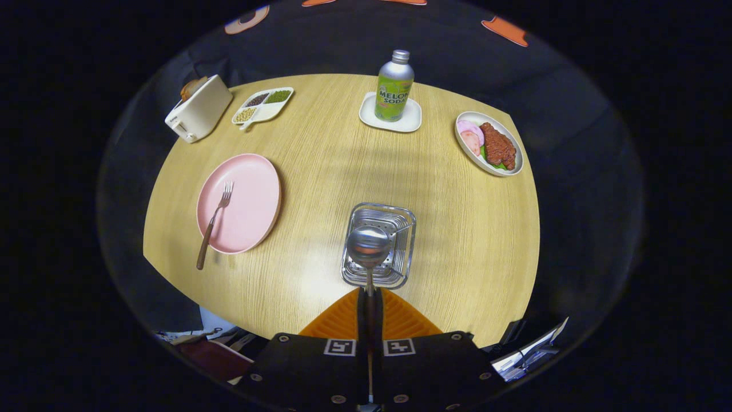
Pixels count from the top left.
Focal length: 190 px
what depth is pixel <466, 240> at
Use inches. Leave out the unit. 11.4
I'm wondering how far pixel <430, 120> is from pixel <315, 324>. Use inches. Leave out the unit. 17.5
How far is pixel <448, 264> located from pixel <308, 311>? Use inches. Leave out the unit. 9.7
